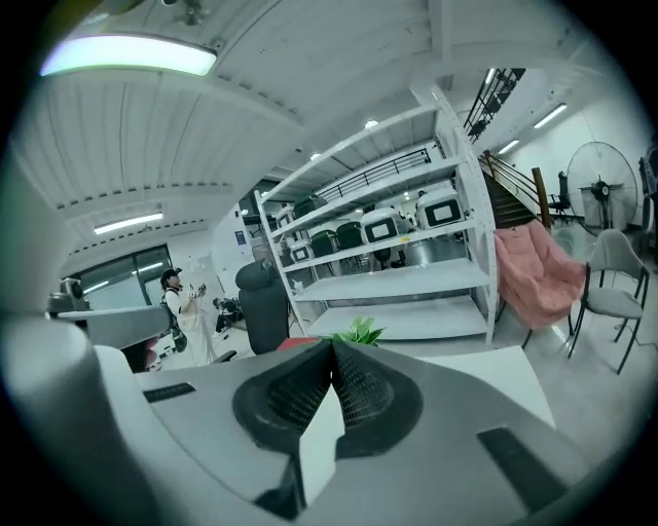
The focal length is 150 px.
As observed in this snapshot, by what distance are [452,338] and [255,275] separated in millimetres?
1713

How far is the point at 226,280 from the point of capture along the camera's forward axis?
366.5 centimetres

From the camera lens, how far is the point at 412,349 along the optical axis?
1233mm

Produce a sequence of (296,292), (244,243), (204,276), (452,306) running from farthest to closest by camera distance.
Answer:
(244,243)
(204,276)
(296,292)
(452,306)

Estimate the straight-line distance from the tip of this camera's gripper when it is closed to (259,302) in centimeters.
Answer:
95.0

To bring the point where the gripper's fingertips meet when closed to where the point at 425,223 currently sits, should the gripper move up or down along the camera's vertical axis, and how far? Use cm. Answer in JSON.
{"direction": "up", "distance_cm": 34.5}

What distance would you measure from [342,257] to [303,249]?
0.586m

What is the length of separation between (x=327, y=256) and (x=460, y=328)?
134.3cm

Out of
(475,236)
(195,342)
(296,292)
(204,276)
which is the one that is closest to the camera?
(475,236)

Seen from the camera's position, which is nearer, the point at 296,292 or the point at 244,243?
the point at 296,292

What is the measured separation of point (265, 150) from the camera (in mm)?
2005

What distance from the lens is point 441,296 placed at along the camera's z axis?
154.2 cm

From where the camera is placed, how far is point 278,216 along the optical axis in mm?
1760

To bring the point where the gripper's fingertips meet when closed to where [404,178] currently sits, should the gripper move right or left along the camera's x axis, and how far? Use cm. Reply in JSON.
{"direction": "right", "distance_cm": 49.9}

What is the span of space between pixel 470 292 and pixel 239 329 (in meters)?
4.084

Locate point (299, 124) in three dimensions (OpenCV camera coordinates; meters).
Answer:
(-0.425, -1.818, 1.588)

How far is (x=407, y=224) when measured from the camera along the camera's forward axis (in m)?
1.097

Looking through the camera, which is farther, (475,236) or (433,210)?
(475,236)

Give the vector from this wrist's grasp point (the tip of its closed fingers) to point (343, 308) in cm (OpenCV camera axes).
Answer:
(17.6, 59.7, 210.1)

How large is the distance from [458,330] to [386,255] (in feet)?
5.530

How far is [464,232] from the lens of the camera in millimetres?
1247

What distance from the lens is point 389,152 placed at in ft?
4.422

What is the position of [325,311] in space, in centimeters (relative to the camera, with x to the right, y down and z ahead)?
(-10.6, 72.4, 229.5)

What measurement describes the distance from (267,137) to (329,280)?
7.386 feet

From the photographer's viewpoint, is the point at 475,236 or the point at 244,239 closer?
the point at 475,236

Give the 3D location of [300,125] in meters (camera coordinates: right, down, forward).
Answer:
(-0.415, -1.820, 1.610)

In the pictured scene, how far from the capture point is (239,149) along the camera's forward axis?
175.7 centimetres
